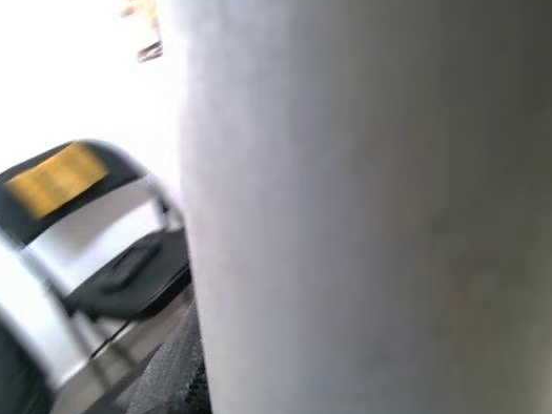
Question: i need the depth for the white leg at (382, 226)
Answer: 1.8 in.

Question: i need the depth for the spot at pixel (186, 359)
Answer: 2.6 in.

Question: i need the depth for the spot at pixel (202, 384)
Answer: 2.6 in.

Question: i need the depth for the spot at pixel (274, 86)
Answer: 1.7 in.

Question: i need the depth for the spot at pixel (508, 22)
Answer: 1.5 in.

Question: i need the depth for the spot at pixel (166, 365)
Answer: 2.6 in.

